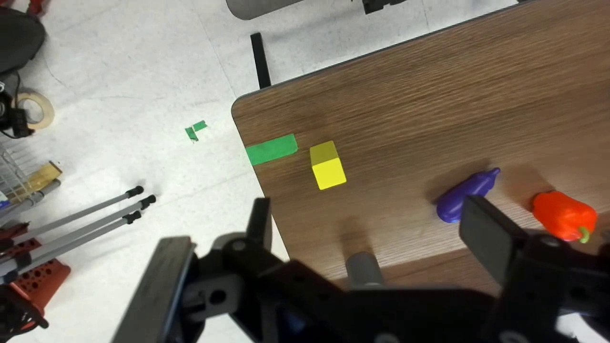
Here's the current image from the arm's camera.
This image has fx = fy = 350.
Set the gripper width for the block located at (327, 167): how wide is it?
Roughly 2.9 centimeters
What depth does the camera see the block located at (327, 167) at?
Roughly 35.9 centimeters
